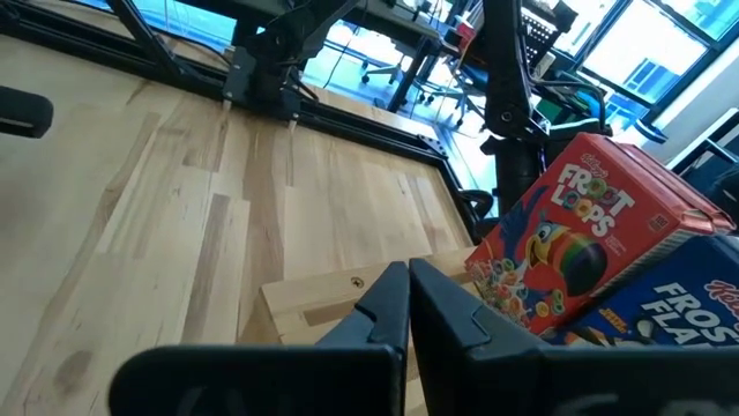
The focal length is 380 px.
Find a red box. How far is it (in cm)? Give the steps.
Position in the image: (609, 212)
Edge pixels: (554, 163), (619, 281)
Span in the image = √((619 − 554)² + (281 − 163)²) = 135 px
True span ≈ 7.1 cm
Distance from the camera = focal length × true span / span in the image = 380 × 7.1 / 135 = 20.0 cm
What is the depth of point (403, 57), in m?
3.315
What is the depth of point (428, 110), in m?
3.451
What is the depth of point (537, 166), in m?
0.482
